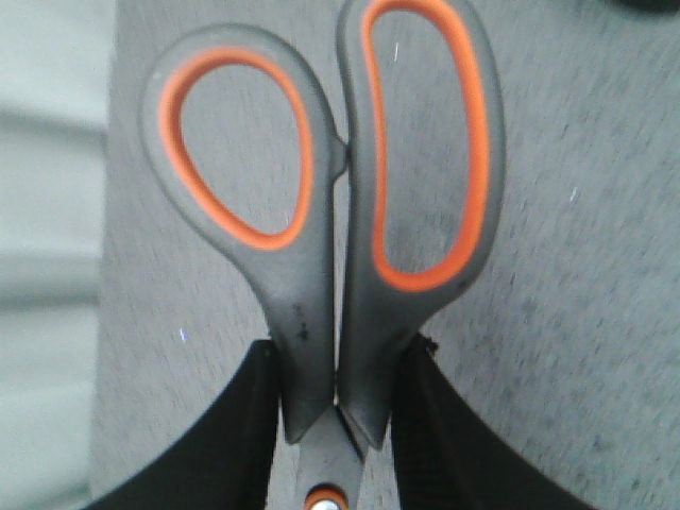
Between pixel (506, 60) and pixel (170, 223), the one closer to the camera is pixel (506, 60).
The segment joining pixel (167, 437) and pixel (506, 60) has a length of 14.3 in.
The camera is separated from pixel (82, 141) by 18.4 in.
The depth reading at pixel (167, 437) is 16.1 in.
